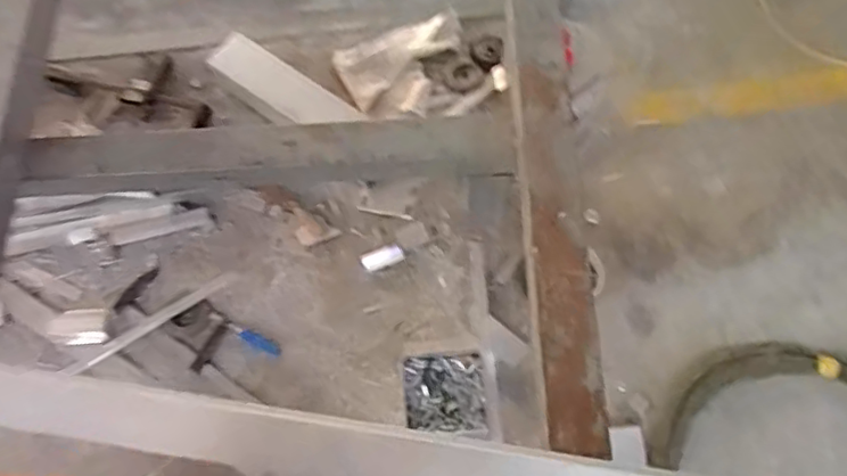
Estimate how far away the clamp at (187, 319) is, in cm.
138.2
